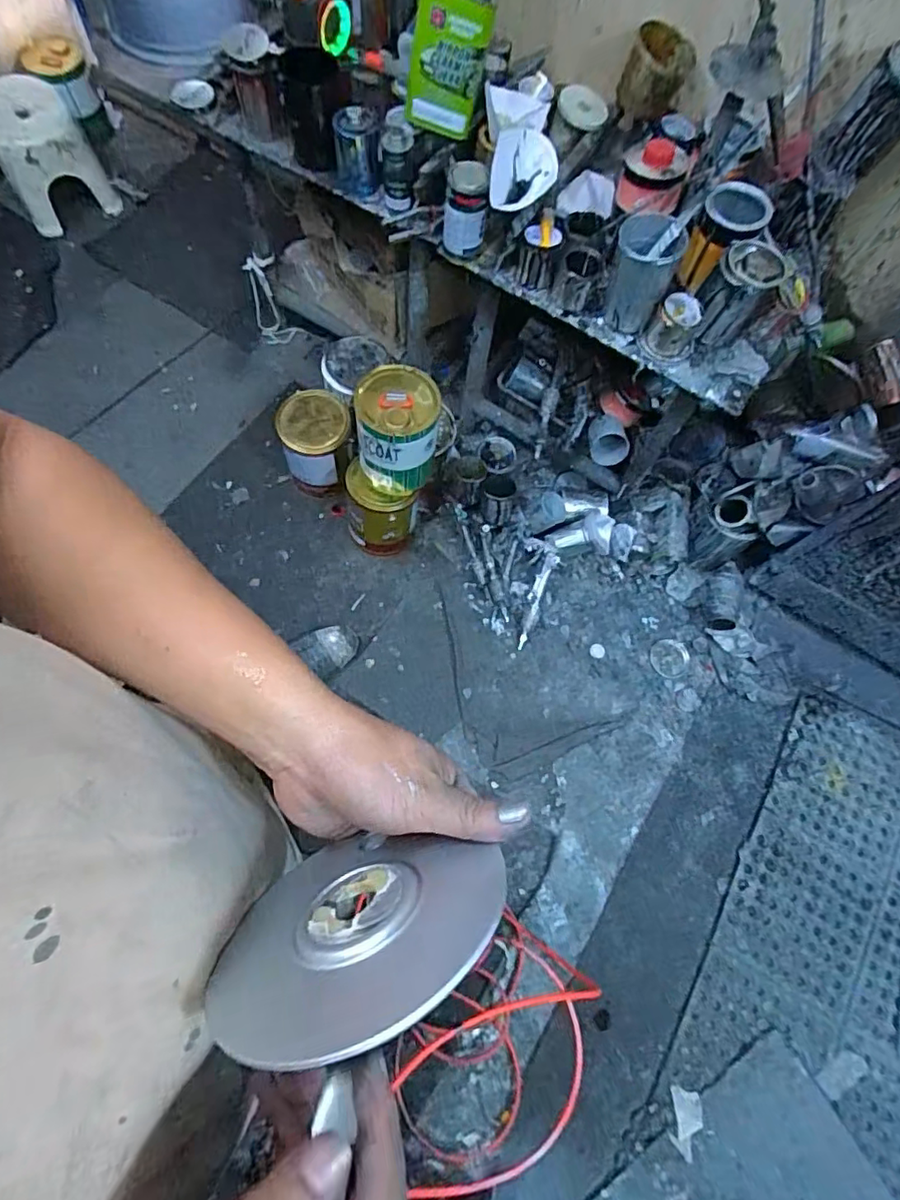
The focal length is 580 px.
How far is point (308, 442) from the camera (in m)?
1.317
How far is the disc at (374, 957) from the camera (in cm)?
26.7
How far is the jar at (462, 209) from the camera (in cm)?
99.7
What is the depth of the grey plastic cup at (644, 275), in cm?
96.9
